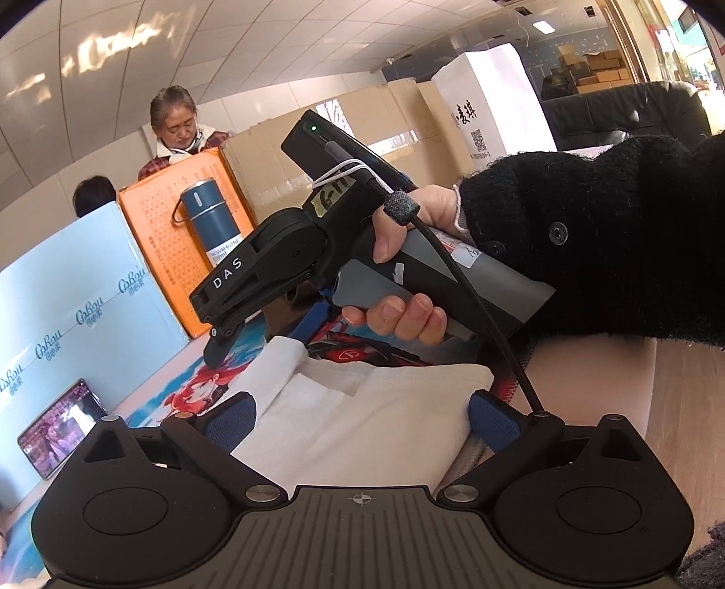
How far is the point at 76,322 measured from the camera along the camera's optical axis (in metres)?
0.312

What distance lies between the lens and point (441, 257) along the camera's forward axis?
7.18 inches

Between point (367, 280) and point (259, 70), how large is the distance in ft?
15.718

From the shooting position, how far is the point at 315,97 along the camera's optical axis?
4.614 m

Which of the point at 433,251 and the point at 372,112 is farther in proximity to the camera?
the point at 372,112

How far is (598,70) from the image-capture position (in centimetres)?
261.6

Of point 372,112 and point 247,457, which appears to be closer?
point 247,457

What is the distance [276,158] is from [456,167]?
0.368 m

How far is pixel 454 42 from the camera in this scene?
13.320ft

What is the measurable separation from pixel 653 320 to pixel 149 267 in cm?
59.6

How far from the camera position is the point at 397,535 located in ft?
0.159

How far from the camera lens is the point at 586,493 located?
0.165 ft

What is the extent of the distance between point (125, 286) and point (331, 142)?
364 mm

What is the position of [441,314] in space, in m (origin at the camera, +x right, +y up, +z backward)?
(0.045, -0.002, -0.197)

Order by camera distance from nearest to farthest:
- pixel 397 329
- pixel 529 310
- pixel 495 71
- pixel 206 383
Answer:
pixel 529 310
pixel 397 329
pixel 206 383
pixel 495 71

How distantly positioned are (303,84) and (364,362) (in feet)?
18.684

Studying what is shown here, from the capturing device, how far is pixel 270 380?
24.3 cm

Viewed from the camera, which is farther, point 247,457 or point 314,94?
point 314,94

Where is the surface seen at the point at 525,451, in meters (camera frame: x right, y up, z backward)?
(0.041, -0.035, -0.073)

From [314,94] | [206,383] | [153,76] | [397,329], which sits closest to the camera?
[397,329]

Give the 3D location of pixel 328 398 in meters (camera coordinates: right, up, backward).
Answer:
(-0.023, -0.056, -0.210)

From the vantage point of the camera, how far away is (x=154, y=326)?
1.319ft

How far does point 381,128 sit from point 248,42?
3556 millimetres
